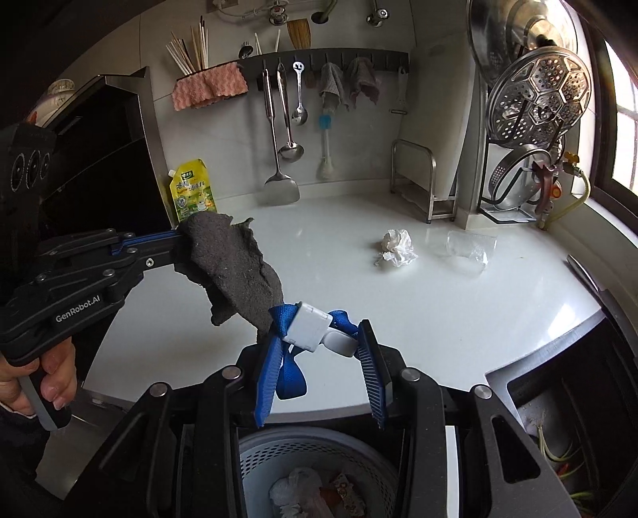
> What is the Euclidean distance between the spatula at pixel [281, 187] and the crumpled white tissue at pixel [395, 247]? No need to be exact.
35cm
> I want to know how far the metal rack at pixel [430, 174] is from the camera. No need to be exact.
46cm.
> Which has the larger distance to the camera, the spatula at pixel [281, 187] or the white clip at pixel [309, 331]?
The spatula, by depth.
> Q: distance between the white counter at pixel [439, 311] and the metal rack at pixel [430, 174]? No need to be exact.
It comes to 31cm.
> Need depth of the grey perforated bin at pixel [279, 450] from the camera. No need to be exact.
Somewhere near 29cm.
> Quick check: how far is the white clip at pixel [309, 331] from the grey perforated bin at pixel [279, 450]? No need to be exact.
Straight line: 30cm.
